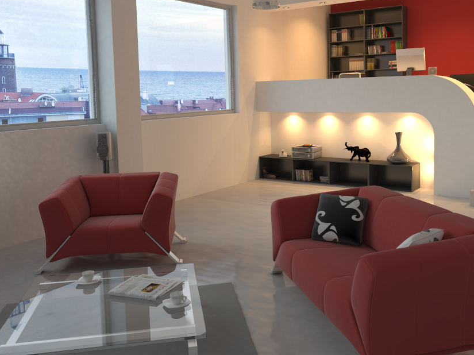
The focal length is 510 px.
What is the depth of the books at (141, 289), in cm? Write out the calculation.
Endpoints: (108, 293), (183, 281)
Real span ~ 48.8 cm
Apparent span = sqrt((183 - 108)**2 + (293 - 281)**2) = 76 px
Distance = focal length * real span / apparent span = 510 * 48.8 / 76 = 327.5 cm
